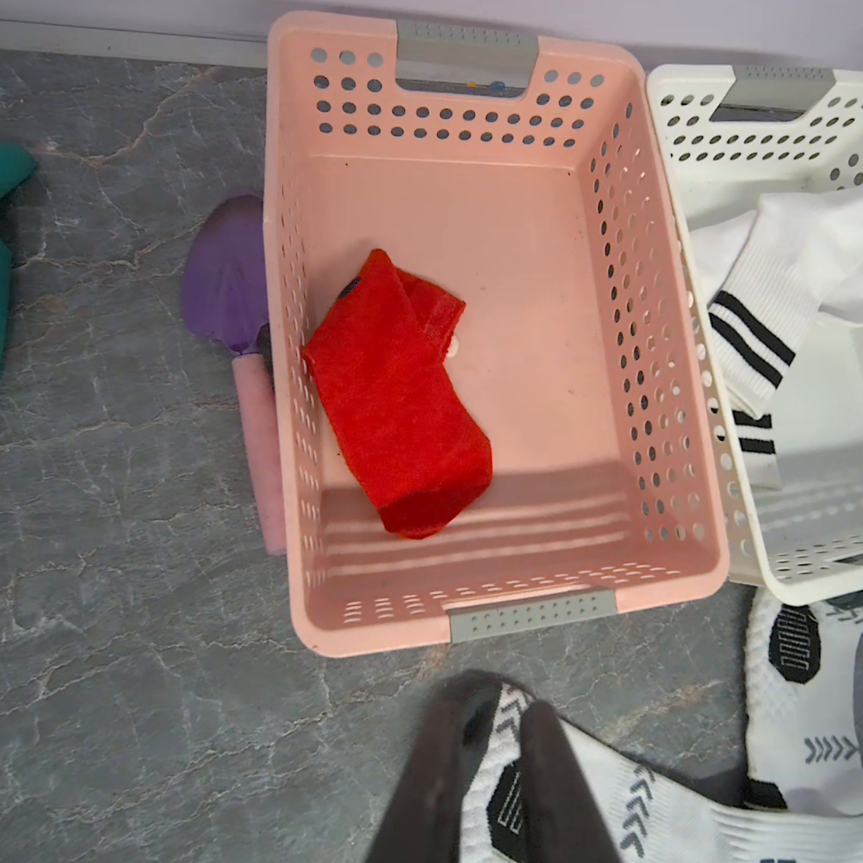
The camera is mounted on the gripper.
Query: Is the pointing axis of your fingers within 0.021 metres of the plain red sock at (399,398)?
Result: no
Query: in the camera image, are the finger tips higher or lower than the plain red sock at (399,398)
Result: lower
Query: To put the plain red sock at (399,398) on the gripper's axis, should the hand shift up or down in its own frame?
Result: down
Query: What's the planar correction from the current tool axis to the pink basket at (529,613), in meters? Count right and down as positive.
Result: [+0.023, +0.086]
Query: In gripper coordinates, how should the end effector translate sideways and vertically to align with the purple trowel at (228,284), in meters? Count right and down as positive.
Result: [-0.142, -0.027]
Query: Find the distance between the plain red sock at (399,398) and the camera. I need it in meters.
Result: 0.295
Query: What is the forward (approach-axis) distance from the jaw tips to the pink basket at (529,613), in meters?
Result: 0.118
